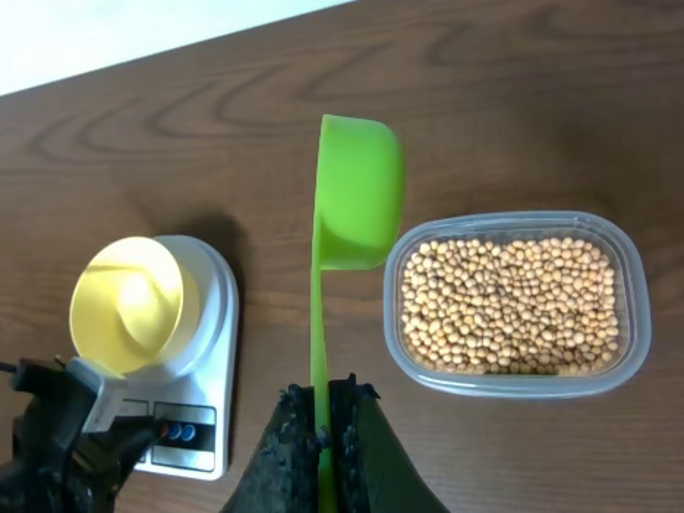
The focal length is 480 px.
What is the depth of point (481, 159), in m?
0.417
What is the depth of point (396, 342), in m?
0.327
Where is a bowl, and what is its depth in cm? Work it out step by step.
Position in the image: (503, 227)
Opposite edges: (517, 213), (517, 397)
Size in pixels = 397 - 213 = 184 px
Actual size ~ 12.1 cm
Depth = focal length * actual size / size in pixels = 480 * 12.1 / 184 = 31.6 cm
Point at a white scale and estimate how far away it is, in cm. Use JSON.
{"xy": [177, 390], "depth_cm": 43.3}
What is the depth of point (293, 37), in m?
0.530
